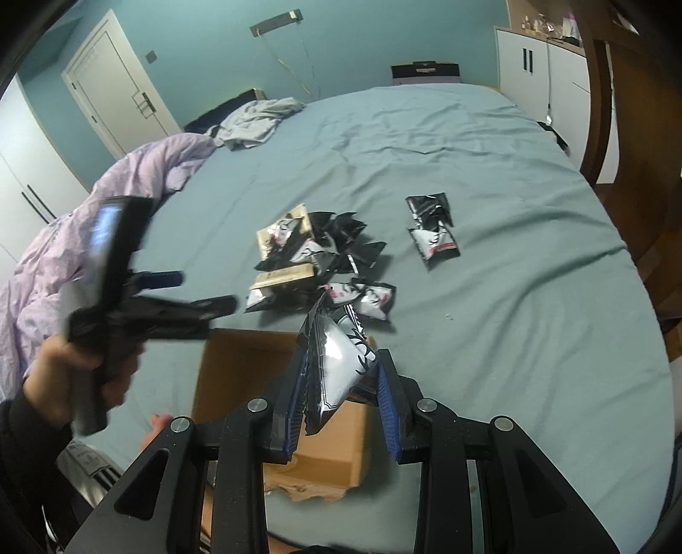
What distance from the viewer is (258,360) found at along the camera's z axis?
31.6 centimetres

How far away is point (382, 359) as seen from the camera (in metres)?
0.106

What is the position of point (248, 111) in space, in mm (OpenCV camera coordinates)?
(-338, -645, 756)

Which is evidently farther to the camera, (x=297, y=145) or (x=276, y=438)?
(x=297, y=145)

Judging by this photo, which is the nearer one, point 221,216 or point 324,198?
point 324,198

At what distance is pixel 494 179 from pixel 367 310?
323 millimetres

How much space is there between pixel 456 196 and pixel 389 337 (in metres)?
0.249

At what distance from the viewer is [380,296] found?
29.5 centimetres

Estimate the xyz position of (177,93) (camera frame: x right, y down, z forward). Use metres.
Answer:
(-1.269, -1.516, 1.300)

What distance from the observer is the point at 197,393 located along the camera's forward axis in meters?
0.232

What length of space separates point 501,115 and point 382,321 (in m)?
0.642

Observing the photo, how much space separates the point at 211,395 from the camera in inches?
9.76

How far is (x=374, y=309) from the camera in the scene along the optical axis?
0.932 ft

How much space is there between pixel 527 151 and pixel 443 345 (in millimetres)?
455

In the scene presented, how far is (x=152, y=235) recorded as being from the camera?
0.584 meters

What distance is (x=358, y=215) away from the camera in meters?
0.398

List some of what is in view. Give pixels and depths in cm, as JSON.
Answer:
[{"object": "open cardboard box", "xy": [238, 374], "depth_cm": 29.5}]

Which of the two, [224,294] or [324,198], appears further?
[324,198]
